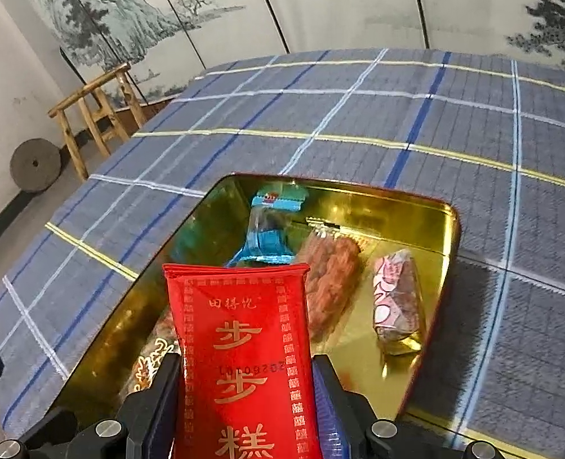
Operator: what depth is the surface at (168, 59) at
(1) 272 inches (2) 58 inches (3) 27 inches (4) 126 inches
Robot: (2) 58 inches
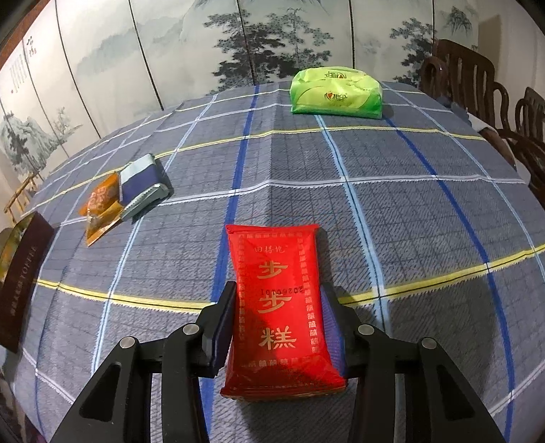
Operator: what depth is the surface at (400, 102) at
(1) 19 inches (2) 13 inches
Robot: (2) 13 inches
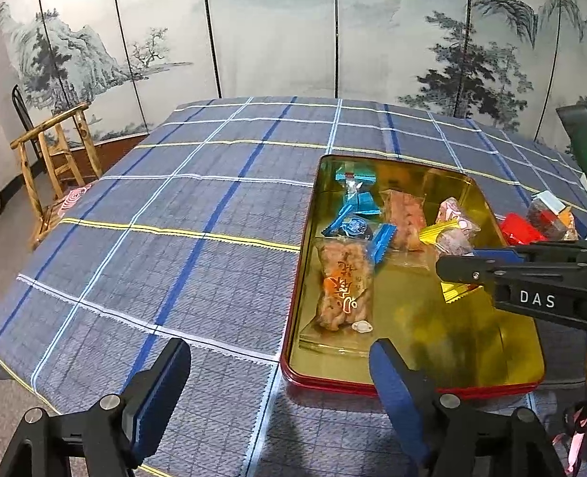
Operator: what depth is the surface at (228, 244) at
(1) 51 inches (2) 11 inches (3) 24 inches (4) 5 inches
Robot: (2) 11 inches
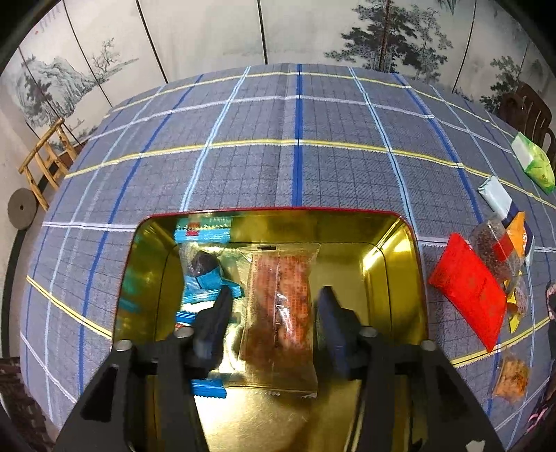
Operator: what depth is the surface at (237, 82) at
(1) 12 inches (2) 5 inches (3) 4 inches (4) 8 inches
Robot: (1) 12 inches
